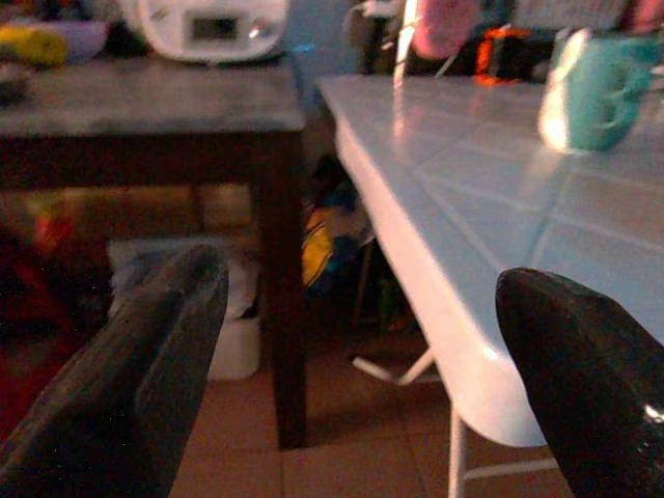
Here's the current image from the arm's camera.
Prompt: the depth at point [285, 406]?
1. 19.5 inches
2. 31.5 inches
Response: 2

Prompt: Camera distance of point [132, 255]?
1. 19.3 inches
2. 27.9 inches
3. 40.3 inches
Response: 3

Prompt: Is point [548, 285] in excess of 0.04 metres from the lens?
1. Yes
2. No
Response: 1

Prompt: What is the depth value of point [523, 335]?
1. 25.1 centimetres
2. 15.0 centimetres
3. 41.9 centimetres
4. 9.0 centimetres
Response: 4

